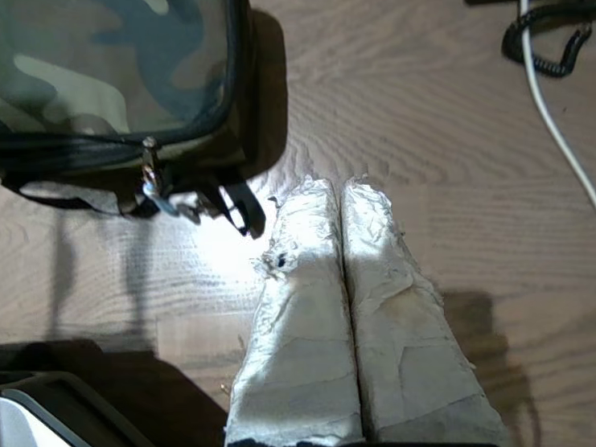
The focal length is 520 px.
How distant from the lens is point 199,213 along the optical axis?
0.60 metres

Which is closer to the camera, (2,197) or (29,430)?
(29,430)

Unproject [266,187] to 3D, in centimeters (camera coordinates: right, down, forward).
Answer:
(-3.7, -4.1, 60.4)

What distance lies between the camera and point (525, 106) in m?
0.59

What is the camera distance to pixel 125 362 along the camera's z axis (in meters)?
0.60

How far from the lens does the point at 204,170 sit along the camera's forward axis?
1.832 ft

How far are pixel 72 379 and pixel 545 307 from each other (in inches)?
19.03

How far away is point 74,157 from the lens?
452mm

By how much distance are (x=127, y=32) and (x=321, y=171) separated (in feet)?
0.84

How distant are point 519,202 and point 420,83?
17.6cm

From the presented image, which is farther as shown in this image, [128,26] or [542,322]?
[542,322]

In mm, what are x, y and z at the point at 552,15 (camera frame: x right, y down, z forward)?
(272, -222, 557)

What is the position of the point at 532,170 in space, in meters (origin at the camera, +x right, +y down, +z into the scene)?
(0.263, -0.059, 0.585)

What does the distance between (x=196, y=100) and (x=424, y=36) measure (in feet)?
1.01

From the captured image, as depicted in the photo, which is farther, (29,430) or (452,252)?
(452,252)

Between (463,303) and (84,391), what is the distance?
0.40 metres

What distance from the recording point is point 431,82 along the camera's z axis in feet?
1.97

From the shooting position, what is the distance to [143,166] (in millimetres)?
456

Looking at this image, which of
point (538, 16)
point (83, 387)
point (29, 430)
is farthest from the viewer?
point (538, 16)

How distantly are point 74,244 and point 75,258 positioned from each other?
0.02m

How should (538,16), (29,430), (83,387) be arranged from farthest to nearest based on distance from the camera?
(538,16)
(83,387)
(29,430)

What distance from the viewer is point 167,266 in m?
0.60

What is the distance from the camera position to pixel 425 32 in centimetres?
60.6
